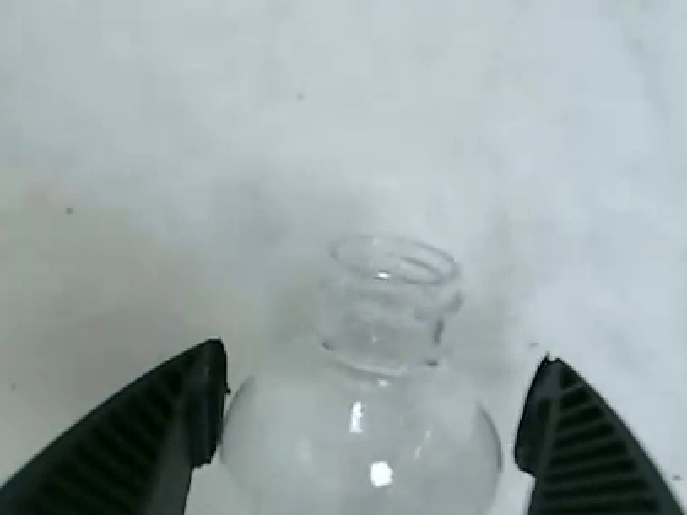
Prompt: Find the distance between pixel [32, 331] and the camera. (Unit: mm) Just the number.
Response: 143

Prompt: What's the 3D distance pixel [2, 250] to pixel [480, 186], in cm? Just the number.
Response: 8.7

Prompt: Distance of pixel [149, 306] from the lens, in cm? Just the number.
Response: 14.1

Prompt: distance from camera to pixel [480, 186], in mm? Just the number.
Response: 131

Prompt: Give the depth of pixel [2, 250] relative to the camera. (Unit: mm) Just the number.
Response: 138

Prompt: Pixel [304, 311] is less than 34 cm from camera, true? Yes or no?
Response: yes

